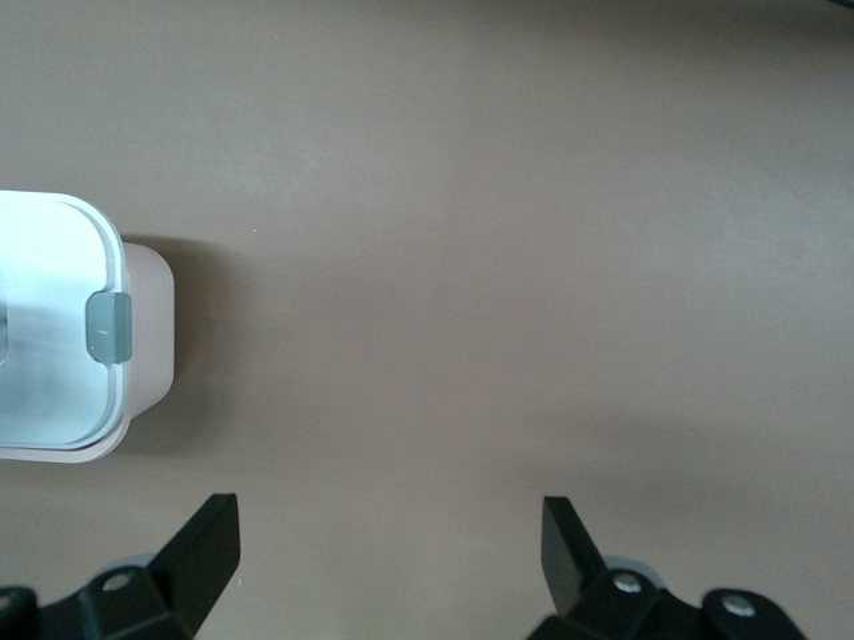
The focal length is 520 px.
Query: quick check: the pale pink tub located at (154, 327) left or right of the tool tip
a) left
b) right
Result: a
Query: Along the line the hand is pointing, how far ahead of the fingertips does the pale pink tub lie?
a) 0.20 m
b) 0.36 m
Result: b
